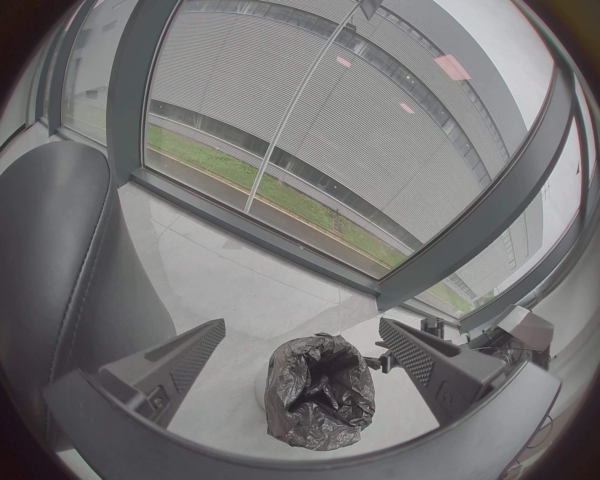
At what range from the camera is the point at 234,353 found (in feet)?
1.27

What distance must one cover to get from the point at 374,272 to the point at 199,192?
95.3cm

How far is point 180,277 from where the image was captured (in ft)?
1.44

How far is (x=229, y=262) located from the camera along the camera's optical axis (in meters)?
0.56

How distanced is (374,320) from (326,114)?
89.6 cm

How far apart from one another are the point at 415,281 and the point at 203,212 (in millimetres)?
985

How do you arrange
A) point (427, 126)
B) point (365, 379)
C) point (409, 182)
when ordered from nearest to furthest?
point (365, 379) < point (427, 126) < point (409, 182)

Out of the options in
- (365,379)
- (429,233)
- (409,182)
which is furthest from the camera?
(429,233)

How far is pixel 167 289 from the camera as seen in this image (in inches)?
15.42

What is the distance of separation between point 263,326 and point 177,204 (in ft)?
1.96

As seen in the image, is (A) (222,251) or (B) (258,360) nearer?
(B) (258,360)

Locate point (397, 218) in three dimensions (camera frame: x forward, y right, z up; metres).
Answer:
(0.611, 0.403, 0.092)

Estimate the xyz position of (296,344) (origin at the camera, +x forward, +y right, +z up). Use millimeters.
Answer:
(272, -6, -193)

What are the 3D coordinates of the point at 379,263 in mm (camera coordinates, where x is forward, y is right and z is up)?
(788, 413, -119)

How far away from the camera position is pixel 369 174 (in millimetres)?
516

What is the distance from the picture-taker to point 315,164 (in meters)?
0.52

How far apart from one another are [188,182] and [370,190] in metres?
0.76

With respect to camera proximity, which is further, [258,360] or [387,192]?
[387,192]

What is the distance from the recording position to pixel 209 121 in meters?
0.44

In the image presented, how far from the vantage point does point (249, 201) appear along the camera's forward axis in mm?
625

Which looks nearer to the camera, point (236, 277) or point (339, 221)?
point (236, 277)

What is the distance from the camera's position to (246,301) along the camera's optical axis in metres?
0.50

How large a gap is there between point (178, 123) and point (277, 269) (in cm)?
70.4
